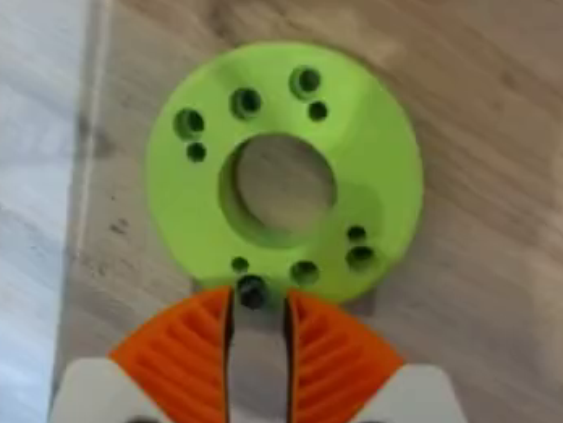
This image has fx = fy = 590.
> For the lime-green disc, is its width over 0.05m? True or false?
true
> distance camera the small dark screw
around 0.200m
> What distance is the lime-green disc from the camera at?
around 0.186m
